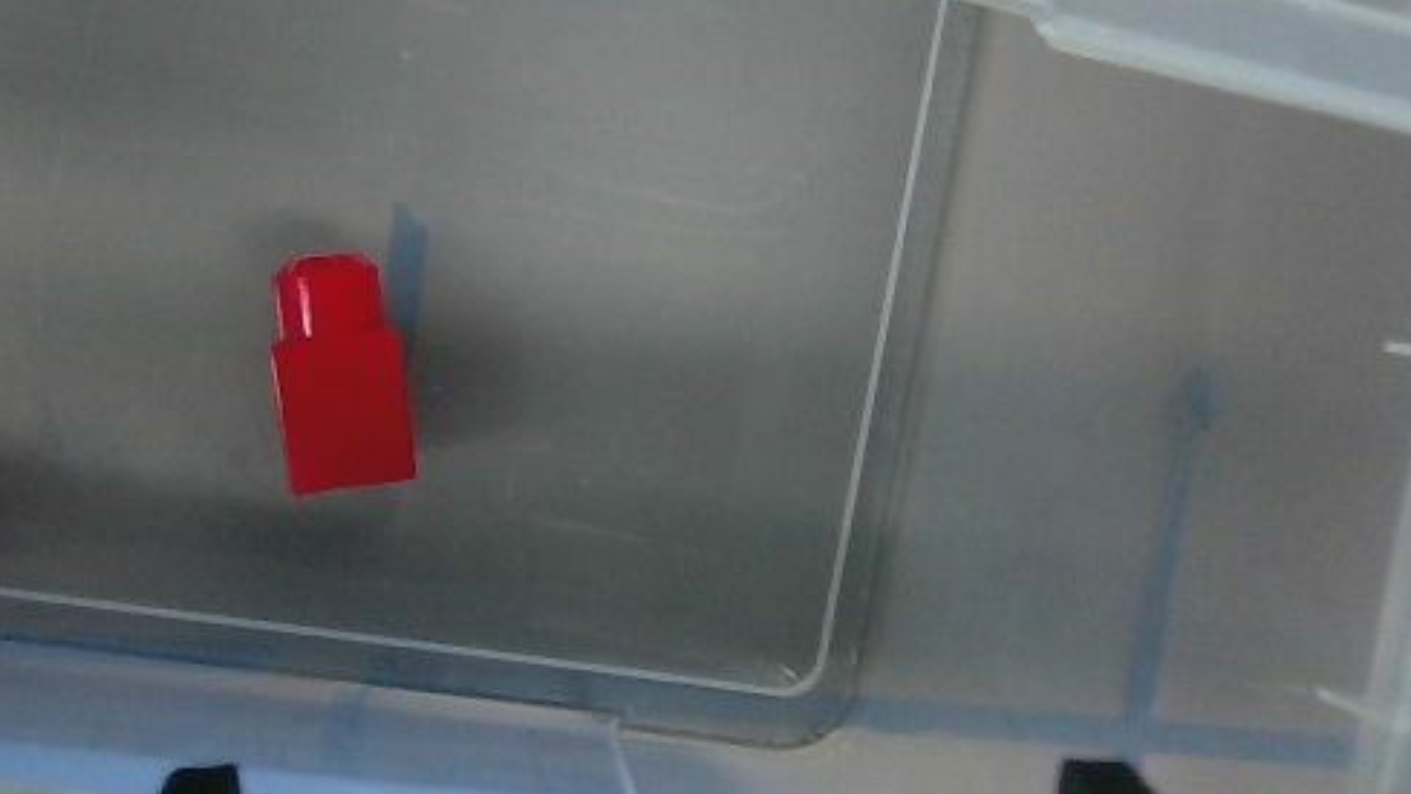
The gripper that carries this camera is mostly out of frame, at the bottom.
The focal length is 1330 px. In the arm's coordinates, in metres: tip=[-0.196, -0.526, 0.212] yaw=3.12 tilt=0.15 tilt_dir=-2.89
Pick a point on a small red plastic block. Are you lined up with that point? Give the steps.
Small red plastic block: pixel (344, 408)
Spot straight below the gripper: (487, 464)
Gap right in the image ≈ -0.037 m
Gap up in the image ≈ 0.022 m
Image right, in the arm's axes = (cos(yaw), sin(yaw)) = (cos(3.12), sin(3.12)) = (-1.000, 0.022)
Image up, in the arm's axes = (-sin(yaw), cos(yaw)) = (-0.022, -1.000)
Move = gap right × image right + gap up × image up = -0.037 × (-1.000, 0.022) + 0.022 × (-0.022, -1.000) = (0.037, -0.023) m
New position = tip + move = (-0.196, -0.526) + (0.037, -0.023) = (-0.159, -0.549) m
Length of the move = √(0.037² + (-0.023)²) = 0.044 m
Lined up (within 0.02 m)? 0.044 ≥ 0.02, so no
